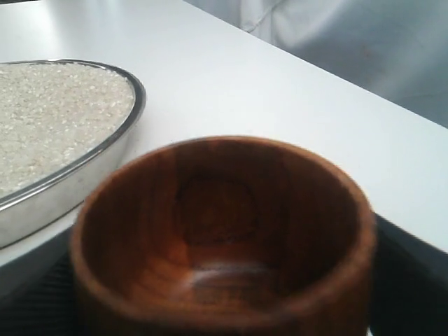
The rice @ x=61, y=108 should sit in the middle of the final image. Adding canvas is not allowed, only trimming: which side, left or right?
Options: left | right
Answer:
right
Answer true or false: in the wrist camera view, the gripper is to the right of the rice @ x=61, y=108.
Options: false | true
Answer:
true
